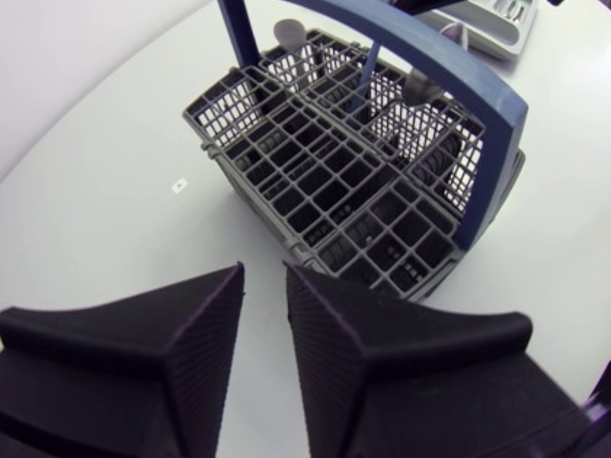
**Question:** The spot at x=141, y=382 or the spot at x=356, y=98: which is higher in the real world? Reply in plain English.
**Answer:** The spot at x=141, y=382 is higher.

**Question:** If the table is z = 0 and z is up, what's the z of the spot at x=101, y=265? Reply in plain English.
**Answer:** It's 0.0 inches up.

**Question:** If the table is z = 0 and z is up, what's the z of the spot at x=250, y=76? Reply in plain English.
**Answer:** It's 4.7 inches up.

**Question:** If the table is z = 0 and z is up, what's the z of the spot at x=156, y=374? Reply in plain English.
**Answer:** Its height is 9.7 inches.

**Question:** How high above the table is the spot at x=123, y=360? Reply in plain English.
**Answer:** It's 9.8 inches up.

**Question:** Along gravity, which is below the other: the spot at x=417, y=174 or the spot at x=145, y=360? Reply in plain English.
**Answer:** The spot at x=417, y=174 is lower.

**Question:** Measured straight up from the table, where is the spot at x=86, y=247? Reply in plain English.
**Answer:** Its height is 0.0 inches.

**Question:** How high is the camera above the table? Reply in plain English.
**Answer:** The camera is at 11.2 inches.

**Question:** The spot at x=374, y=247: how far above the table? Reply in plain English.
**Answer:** Its height is 4.5 inches.

